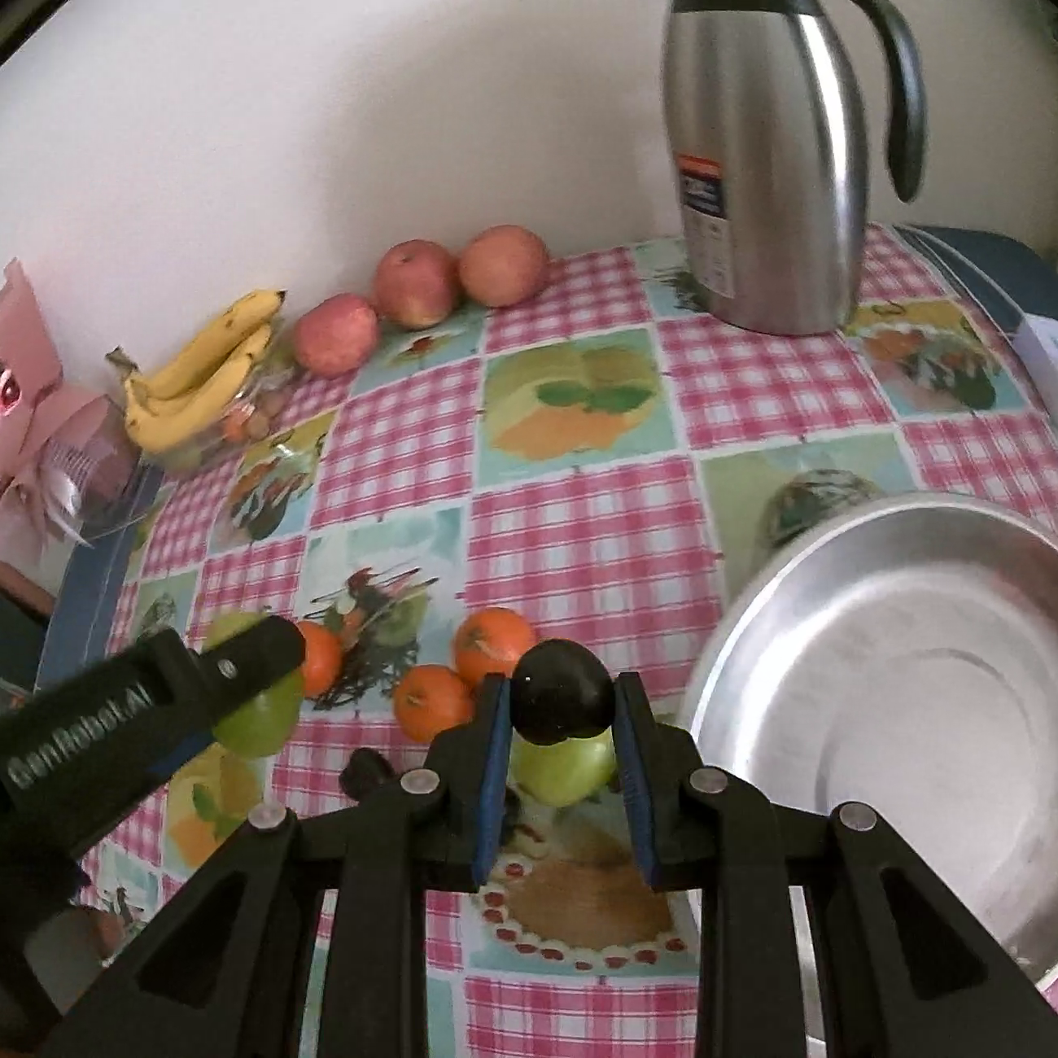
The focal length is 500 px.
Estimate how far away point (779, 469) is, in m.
0.234
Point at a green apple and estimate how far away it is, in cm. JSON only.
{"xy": [262, 725], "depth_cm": 13.5}
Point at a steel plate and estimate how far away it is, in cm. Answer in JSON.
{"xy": [926, 659], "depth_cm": 17.2}
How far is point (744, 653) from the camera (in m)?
0.178
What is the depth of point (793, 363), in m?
0.263
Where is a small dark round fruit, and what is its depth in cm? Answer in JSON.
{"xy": [560, 688], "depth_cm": 11.3}
